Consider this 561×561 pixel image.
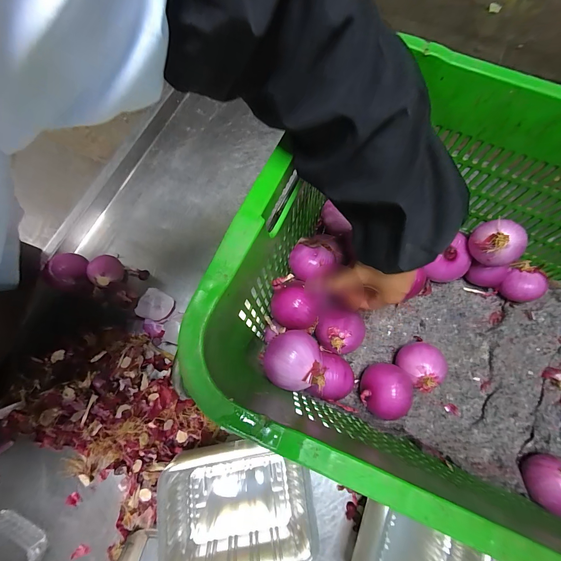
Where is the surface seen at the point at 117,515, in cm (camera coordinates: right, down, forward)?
(-24.2, 34.7, 42.1)

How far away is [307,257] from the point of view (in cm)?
40.3

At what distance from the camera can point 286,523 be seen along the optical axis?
375mm

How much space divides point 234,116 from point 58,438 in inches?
26.14

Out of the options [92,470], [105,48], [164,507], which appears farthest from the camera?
[92,470]

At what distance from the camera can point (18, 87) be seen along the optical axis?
0.472ft

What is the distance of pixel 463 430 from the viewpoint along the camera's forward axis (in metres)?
0.44

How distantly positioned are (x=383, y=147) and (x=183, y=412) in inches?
17.51

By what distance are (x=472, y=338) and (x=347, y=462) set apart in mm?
411

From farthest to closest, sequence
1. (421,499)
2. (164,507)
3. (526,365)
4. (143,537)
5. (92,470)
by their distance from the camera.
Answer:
(526,365) → (92,470) → (143,537) → (164,507) → (421,499)

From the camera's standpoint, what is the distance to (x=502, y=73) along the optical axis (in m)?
0.29

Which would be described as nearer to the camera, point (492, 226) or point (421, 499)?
point (421, 499)

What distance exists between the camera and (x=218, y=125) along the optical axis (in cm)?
60.5

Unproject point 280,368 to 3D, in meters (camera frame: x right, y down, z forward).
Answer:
(0.000, 0.110, 0.354)

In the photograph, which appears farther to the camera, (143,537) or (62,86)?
(143,537)

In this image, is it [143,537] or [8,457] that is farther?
[8,457]

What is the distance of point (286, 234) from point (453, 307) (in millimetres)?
350

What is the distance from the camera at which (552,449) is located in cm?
42.6

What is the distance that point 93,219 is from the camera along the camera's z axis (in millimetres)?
541

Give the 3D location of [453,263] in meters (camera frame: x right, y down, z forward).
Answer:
(0.280, -0.027, 0.461)

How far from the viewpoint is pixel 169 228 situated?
56.6 centimetres

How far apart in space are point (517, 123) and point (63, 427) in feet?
2.38

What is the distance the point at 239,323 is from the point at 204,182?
393 mm
